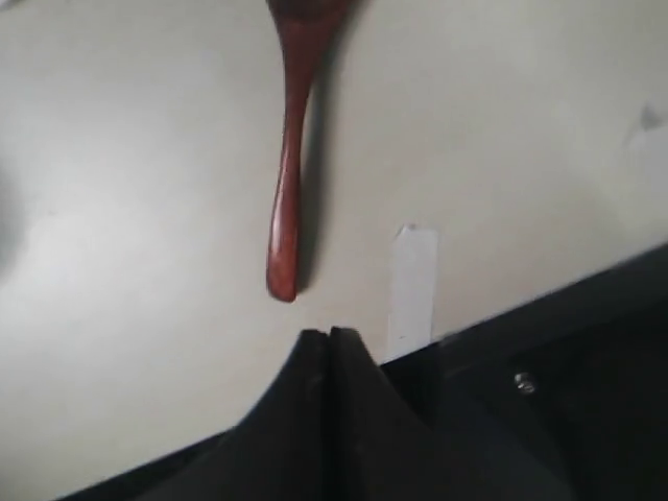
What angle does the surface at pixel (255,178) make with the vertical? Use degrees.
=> 90
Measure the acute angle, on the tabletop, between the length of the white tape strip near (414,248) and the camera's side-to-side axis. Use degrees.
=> 90
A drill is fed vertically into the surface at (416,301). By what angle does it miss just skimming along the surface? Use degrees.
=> 89
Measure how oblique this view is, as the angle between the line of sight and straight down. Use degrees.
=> 28
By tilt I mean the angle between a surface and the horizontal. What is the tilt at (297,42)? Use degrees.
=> 3
